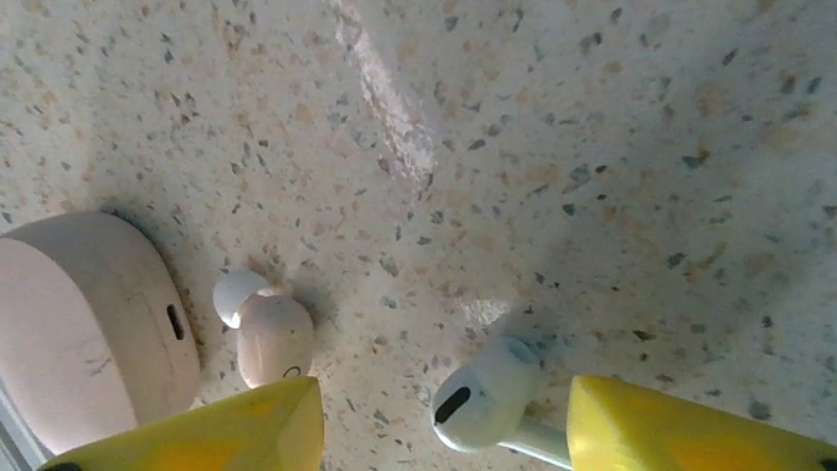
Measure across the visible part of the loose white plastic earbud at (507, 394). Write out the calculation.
Physical span ≈ 2.0 cm
Endpoints: (499, 443), (518, 337)
Span in the image = √((518 − 499)² + (443 − 337)²) = 108 px
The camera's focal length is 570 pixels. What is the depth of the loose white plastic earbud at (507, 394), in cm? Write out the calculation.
Depth = focal length × physical span ÷ span in the image = 570 × 2.0 ÷ 108 = 10.6 cm
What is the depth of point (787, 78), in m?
0.079
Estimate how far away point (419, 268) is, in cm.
11.0
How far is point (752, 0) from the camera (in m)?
0.078
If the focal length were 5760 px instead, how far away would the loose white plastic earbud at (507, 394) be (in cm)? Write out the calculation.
Depth = focal length × physical span ÷ span in the image = 5760 × 2.0 ÷ 108 = 106.7 cm
